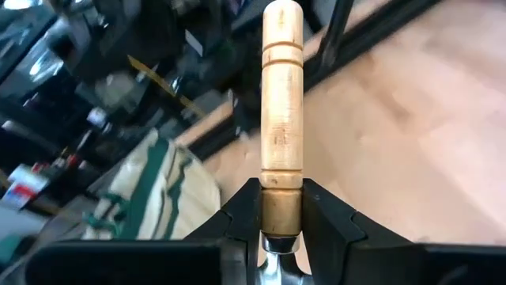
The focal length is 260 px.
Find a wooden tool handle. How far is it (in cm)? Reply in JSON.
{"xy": [281, 47], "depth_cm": 10.2}
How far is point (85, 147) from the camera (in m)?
1.996
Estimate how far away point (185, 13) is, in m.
0.246
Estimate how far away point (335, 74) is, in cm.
45.6
